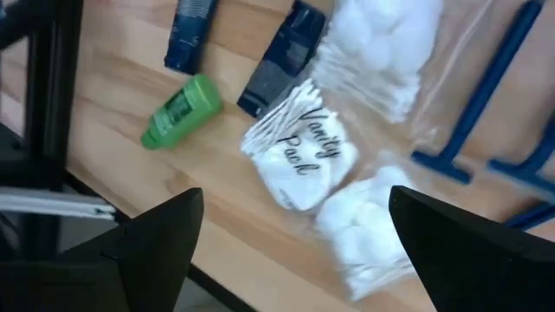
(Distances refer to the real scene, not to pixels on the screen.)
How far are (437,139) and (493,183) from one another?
0.145 ft

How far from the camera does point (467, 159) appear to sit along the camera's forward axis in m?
0.19

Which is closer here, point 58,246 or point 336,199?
point 336,199

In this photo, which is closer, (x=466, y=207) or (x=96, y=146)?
(x=466, y=207)

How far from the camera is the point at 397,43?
0.578 ft

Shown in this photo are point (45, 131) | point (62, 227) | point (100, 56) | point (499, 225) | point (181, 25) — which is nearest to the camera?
point (499, 225)

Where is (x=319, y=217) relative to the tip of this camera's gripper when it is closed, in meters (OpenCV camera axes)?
(0.023, 0.030, 0.111)

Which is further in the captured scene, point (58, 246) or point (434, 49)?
point (58, 246)

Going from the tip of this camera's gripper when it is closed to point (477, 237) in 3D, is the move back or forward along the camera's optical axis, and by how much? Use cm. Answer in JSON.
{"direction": "back", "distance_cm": 4.2}

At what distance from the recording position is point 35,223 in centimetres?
43.2

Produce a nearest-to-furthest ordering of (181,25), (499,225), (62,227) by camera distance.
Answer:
1. (499,225)
2. (181,25)
3. (62,227)

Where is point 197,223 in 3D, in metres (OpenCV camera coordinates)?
(-0.028, 0.024, 0.100)

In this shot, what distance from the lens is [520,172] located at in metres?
0.17

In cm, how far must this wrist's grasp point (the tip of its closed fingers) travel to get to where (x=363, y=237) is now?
11.4

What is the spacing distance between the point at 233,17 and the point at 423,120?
181mm

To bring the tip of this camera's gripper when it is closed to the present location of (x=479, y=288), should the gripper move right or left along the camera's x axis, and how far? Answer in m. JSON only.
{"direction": "right", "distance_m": 0.038}

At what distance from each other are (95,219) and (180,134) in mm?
210

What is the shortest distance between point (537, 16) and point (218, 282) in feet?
1.10

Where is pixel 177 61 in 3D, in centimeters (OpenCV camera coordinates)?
(-9.0, -8.6, 25.7)

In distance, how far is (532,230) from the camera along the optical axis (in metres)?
0.18

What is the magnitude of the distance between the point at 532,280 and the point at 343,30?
173 mm

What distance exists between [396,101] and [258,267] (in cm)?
19.6

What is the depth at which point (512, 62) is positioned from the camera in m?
0.17

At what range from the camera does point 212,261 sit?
1.000ft

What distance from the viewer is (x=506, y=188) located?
181 mm

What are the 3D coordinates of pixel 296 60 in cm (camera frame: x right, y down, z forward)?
(1.5, -7.1, 21.3)

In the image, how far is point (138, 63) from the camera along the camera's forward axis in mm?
314
